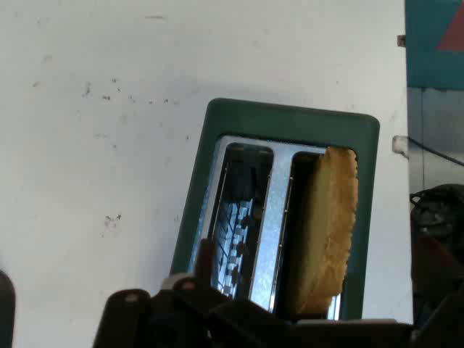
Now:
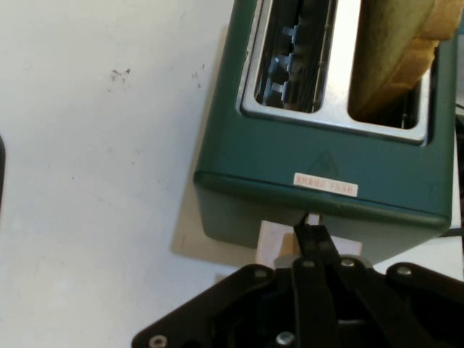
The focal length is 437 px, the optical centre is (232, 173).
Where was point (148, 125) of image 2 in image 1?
[134, 268]
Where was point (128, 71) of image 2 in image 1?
[119, 216]
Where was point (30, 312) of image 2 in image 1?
out of view
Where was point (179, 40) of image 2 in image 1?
[163, 185]
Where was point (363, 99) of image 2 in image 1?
[291, 305]
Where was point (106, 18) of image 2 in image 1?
[101, 166]
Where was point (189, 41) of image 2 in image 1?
[172, 186]
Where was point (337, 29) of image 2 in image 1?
[260, 259]
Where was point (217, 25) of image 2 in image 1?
hidden
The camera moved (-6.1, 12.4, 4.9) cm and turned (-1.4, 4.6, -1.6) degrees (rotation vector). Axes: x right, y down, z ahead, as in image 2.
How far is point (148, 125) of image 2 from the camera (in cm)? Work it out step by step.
In image 1: (134, 268)
Lens distortion: small
Corrected for the turn = (134, 268) rotated by (1.4, -4.6, 1.6) degrees = (94, 256)
Disparity in y = 256 − 125 = 131 px
Pixels from centre = 256 − 173 = 83 px
Depth = (focal length × move down − pixels from centre × move ahead) ÷ disparity = (437 × 12.4 − 83 × 4.9) ÷ 131 = (5418.8 − 406.7) ÷ 131 = 5012.1 ÷ 131 = 38.3 cm
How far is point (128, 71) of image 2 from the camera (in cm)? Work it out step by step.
In image 1: (119, 216)
Lens distortion: small
Corrected for the turn = (119, 216) rotated by (1.4, -4.6, 1.6) degrees = (80, 202)
Disparity in y = 202 − 71 = 131 px
Pixels from centre = 202 − 173 = 29 px
Depth = (focal length × move down − pixels from centre × move ahead) ÷ disparity = (437 × 12.4 − 29 × 4.9) ÷ 131 = (5418.8 − 142.1) ÷ 131 = 5276.7 ÷ 131 = 40.3 cm
